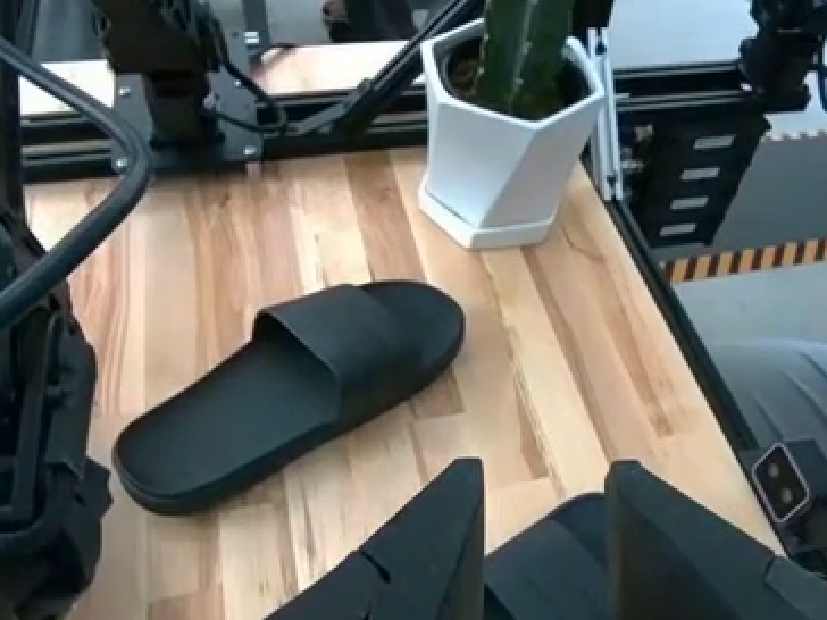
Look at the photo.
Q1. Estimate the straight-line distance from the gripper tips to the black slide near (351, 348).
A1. 39.4 centimeters

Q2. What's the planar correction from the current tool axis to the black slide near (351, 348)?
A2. left: 10.3 centimeters / down: 9.8 centimeters

